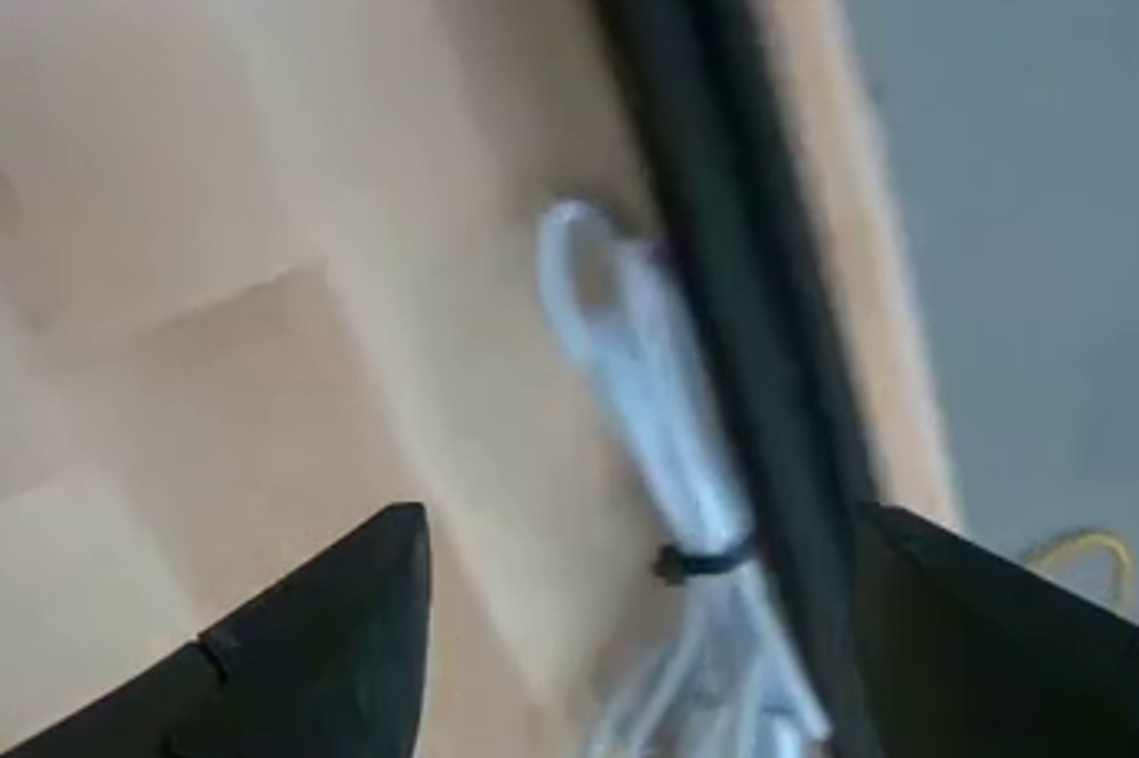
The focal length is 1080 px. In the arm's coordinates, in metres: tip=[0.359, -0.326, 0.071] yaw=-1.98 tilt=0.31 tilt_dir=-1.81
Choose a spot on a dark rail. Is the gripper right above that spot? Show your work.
Dark rail: at (713, 287)
Where the gripper would land: (483, 352)
Error right in the picture ≈ 0.034 m
Error up in the picture ≈ 0.012 m
Picture right, in the arm's axes = (cos(yaw), sin(yaw)) = (cos(-1.98), sin(-1.98)) = (-0.398, -0.917)
Picture up, in the arm's axes = (-sin(yaw), cos(yaw)) = (0.917, -0.398)
Move = error right * picture right + error up * picture up = 0.034 * (-0.398, -0.917) + 0.012 * (0.917, -0.398) = (-0.003, -0.036) m
Goal = tip + move = (0.359, -0.326) + (-0.003, -0.036) = (0.356, -0.362) m
Length of the move = sqrt((-0.003)^2 + (-0.036)^2) = 0.036 m
Lined up (within 0.02 m)? 0.036 >= 0.02, so no
